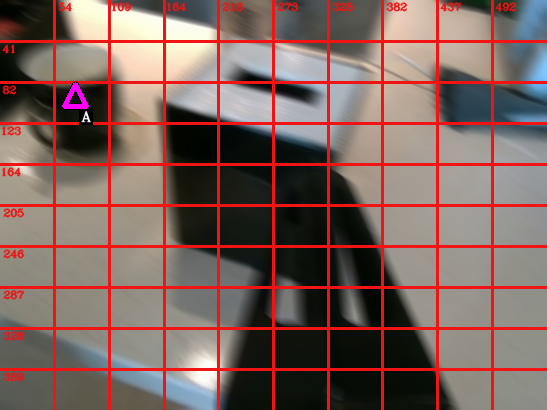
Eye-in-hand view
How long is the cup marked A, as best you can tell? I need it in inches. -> About 4.6 inches
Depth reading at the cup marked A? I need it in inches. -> About 17.0 inches
